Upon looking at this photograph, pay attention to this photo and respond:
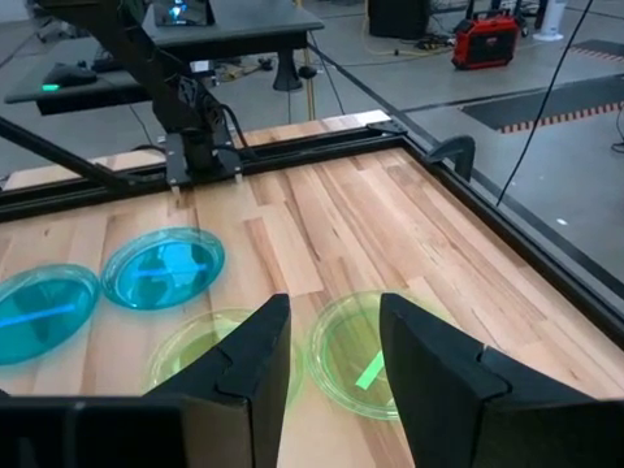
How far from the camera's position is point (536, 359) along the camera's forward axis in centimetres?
41.2

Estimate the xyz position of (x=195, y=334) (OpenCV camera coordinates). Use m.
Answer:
(-0.126, 0.109, 0.452)

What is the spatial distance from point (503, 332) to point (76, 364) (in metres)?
0.44

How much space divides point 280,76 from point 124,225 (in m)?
2.99

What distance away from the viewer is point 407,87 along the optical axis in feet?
11.15

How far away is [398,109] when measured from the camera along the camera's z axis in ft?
9.98

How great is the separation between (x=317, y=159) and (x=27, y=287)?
1.579 feet

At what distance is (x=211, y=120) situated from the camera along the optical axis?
677 mm

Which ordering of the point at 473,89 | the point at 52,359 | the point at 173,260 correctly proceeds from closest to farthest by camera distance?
the point at 52,359
the point at 173,260
the point at 473,89

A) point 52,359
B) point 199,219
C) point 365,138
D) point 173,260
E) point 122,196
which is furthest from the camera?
point 365,138

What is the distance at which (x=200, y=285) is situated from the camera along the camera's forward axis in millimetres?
511

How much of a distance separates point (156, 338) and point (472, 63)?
152.77 inches

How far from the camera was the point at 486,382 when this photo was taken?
0.206ft

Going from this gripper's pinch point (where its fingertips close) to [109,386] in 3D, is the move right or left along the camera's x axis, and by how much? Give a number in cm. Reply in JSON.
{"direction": "left", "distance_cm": 20.5}

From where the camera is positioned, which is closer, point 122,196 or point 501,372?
point 501,372

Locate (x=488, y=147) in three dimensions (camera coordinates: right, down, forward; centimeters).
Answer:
(105.0, -51.6, 254.5)

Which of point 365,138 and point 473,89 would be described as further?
point 473,89

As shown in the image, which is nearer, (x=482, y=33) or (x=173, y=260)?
(x=173, y=260)

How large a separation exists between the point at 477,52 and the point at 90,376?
3939 mm

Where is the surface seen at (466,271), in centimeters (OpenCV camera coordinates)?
(18.7, 4.5, 51.6)

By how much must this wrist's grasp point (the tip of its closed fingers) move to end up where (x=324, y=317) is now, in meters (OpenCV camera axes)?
(0.005, 0.072, 0.354)

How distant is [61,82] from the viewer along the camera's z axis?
3.244ft

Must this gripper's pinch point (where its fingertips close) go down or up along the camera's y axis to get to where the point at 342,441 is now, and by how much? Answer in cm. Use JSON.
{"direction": "down", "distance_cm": 15.4}

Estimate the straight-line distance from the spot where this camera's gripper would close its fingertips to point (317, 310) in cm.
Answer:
37.1

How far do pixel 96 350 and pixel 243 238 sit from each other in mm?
230

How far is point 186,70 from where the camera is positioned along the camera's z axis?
2.013 ft

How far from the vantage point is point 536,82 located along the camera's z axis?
338.9 cm
